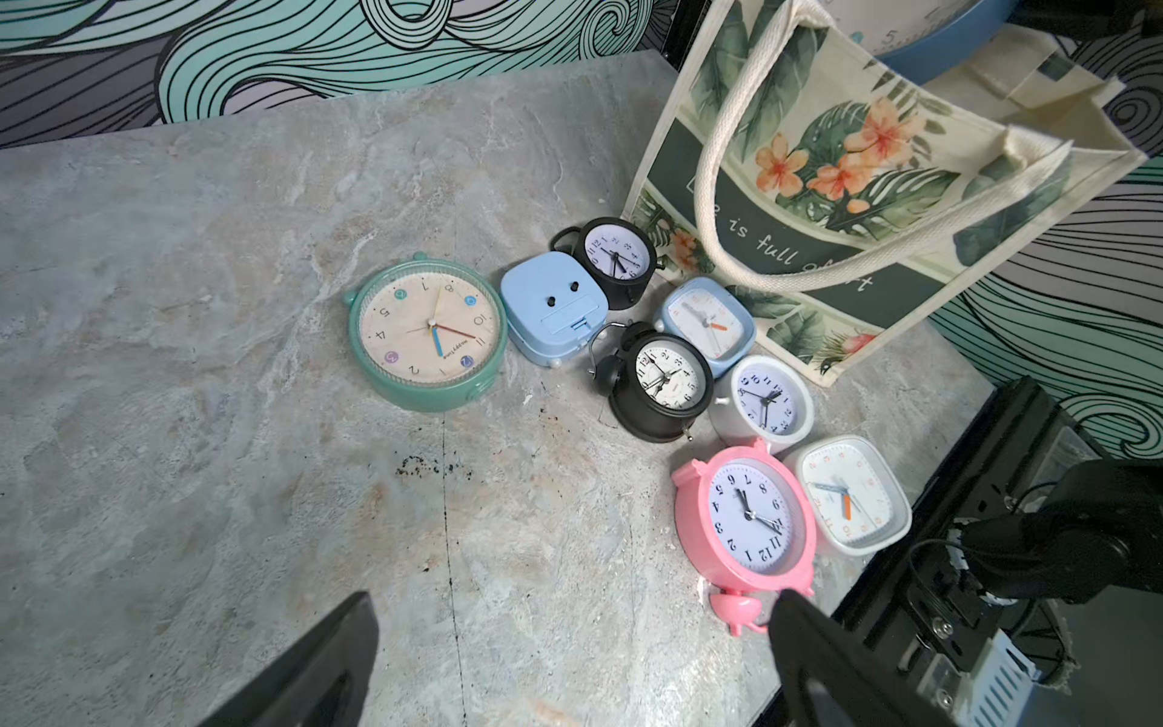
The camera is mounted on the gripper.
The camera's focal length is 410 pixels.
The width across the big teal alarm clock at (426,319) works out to 12.3 cm.
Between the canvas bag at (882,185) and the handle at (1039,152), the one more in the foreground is the handle.
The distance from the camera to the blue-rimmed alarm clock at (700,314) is 41.9 cm.
